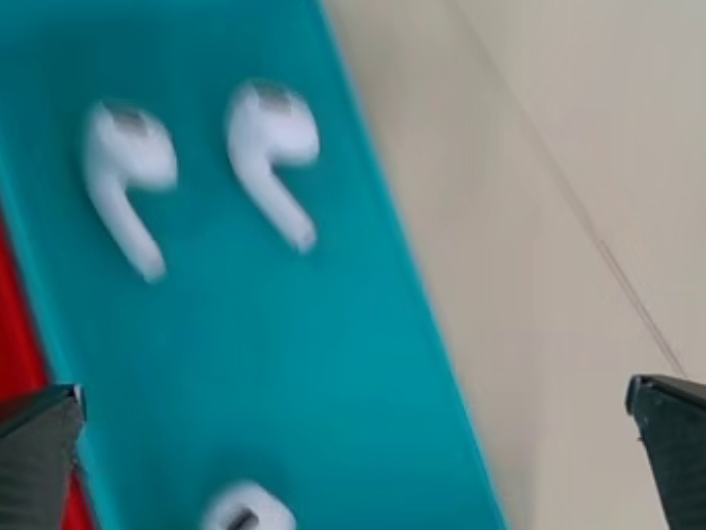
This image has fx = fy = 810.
depth at the surface at (374, 280) = 22.0 centimeters
the surface at (505, 274) distance from viewpoint = 23.6 centimeters
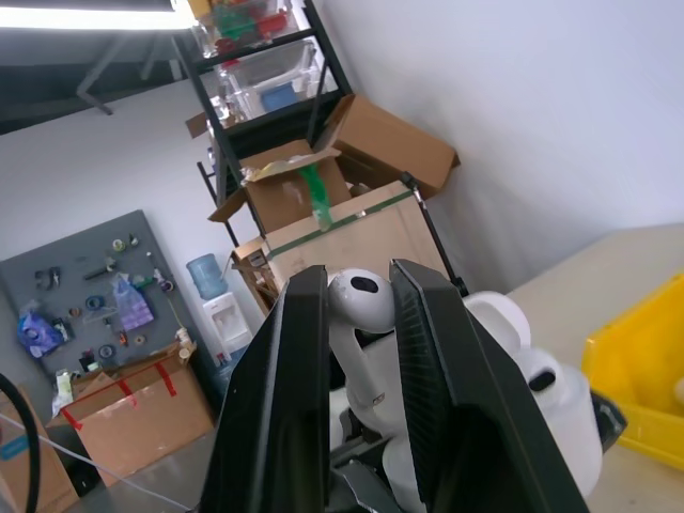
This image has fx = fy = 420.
depth at the surface at (317, 250) = 102.4 centimeters
the surface at (480, 356) distance from viewpoint = 6.4 centimeters
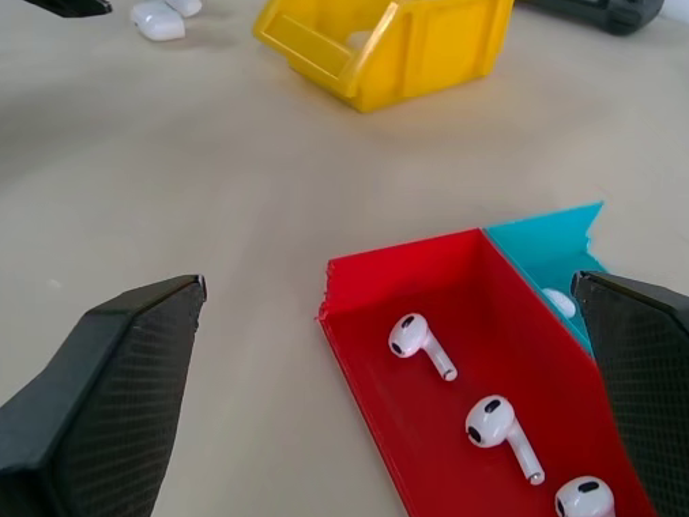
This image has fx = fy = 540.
depth at the surface at (328, 102) = 42.0 centimeters
the surface at (395, 508) distance from viewpoint = 20.0 centimeters
